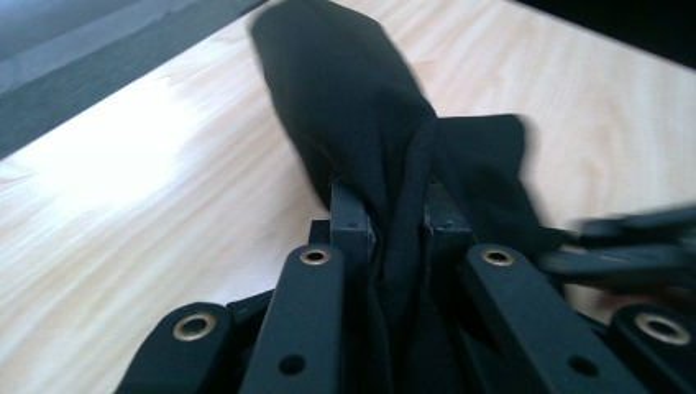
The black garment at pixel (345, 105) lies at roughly 111 mm from the camera.
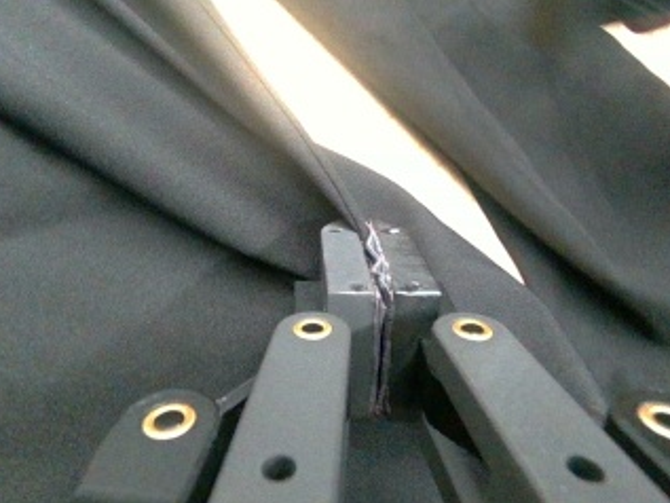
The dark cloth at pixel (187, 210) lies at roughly 121 mm from the camera.
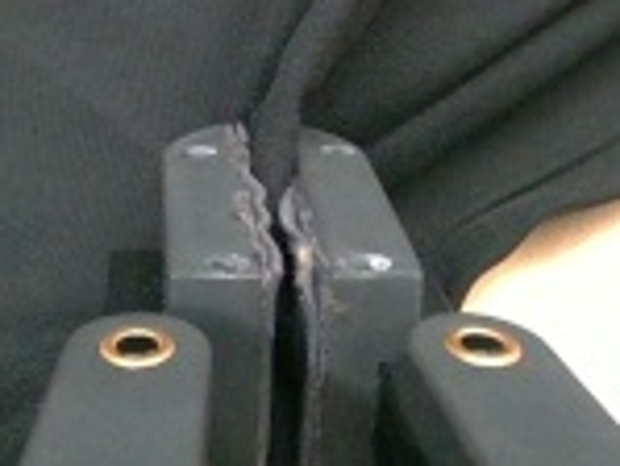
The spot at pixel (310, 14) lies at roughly 129 mm from the camera.
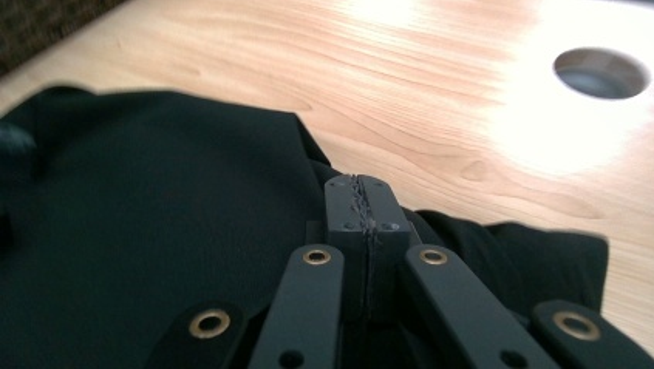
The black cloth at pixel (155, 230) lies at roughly 145 mm from the camera.
